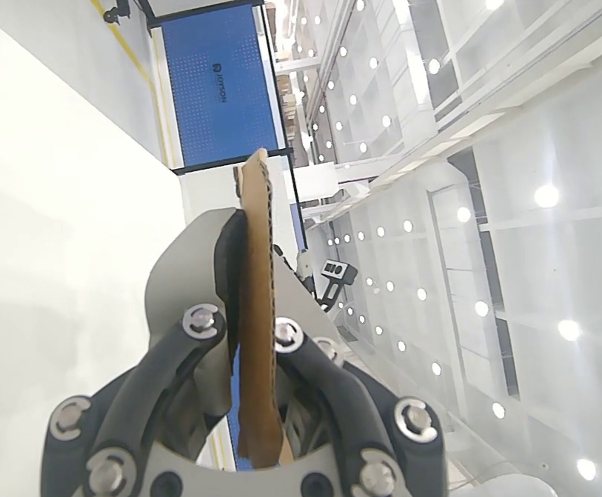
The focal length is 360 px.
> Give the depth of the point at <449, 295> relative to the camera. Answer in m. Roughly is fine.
5.9 metres
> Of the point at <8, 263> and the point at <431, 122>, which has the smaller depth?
the point at <8, 263>
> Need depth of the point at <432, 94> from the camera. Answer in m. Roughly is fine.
5.2 metres
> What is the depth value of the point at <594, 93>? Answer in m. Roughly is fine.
3.8 metres
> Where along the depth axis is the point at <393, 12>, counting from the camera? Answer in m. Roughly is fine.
5.0 metres
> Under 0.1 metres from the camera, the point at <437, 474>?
yep
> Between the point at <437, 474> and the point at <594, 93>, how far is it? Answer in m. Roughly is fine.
5.0 metres
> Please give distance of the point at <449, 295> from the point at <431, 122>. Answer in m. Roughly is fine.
2.6 metres
